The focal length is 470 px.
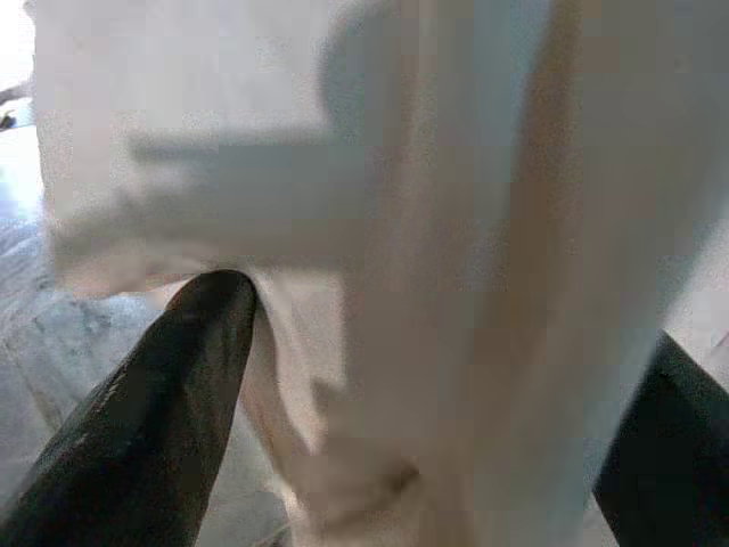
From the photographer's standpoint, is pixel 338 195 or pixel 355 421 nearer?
pixel 338 195

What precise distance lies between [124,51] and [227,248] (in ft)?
0.12

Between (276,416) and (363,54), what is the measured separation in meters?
0.08

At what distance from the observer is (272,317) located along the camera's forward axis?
0.09 metres

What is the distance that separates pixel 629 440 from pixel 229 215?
0.07m

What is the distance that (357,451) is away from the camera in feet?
0.34

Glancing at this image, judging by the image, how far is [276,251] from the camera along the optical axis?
85 millimetres

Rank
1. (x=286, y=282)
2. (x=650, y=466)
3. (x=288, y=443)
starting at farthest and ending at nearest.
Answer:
(x=288, y=443) > (x=286, y=282) > (x=650, y=466)

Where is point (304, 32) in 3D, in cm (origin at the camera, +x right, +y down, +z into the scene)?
(-1.0, -3.8, 7.3)

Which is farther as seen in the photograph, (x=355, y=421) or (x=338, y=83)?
(x=355, y=421)

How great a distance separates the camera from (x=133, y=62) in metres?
0.08

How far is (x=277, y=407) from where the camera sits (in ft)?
0.35

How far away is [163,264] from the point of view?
0.09m

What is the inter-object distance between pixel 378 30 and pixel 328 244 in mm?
35

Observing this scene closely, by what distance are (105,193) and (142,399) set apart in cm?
4.5

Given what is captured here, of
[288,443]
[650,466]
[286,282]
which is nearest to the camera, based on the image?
[650,466]

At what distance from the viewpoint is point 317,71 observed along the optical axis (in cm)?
7.3

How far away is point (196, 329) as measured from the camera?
0.07m

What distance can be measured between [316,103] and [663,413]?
7.0 centimetres

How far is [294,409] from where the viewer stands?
104 mm

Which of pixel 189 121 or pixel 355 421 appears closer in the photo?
pixel 189 121

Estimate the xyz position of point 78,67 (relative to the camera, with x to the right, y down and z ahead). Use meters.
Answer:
(-0.051, -0.036, 0.081)

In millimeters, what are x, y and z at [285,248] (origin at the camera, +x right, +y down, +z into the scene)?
(-15, -5, 85)
